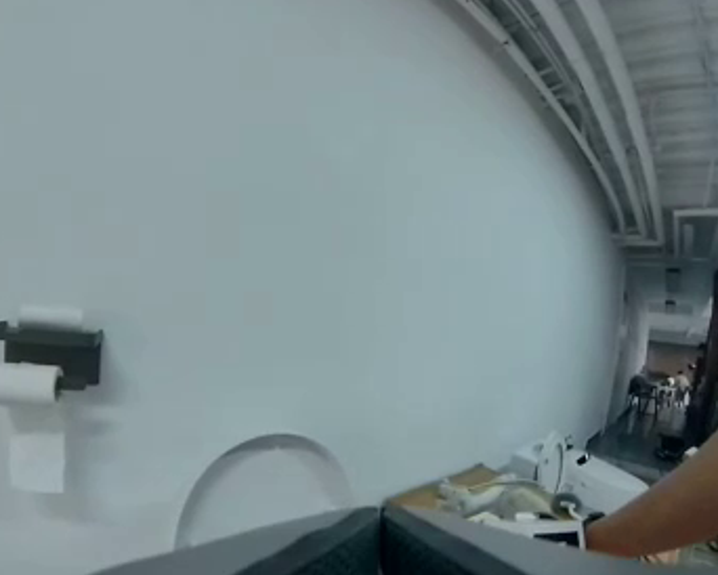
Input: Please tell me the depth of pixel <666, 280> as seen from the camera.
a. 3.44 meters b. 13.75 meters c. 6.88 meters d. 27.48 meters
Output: a. 3.44 meters
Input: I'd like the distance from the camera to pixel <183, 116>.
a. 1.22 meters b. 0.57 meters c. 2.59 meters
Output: b. 0.57 meters
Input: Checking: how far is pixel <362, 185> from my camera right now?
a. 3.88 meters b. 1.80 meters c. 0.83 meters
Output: c. 0.83 meters
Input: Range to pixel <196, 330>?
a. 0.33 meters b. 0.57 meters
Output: b. 0.57 meters
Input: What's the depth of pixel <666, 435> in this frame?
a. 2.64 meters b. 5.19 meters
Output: a. 2.64 meters
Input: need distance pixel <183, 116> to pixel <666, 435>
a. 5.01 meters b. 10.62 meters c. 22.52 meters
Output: a. 5.01 meters
